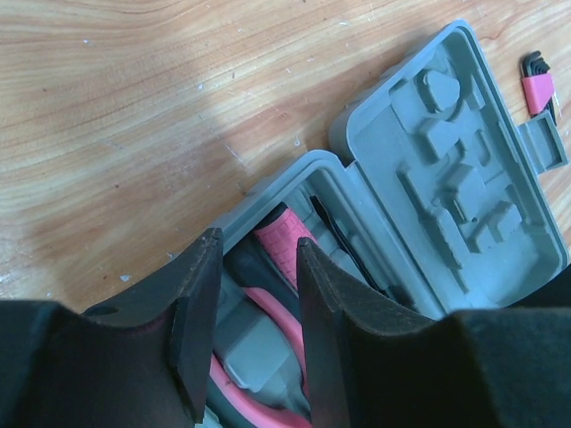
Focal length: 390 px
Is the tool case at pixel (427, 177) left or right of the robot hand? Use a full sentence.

Horizontally, the tool case at pixel (427, 177) is offset from the gripper to the right.

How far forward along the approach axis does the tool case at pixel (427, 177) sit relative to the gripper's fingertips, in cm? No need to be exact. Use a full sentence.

Moving straight along its axis, the tool tip reaches the level of the tool case at pixel (427, 177) after 8 centimeters.

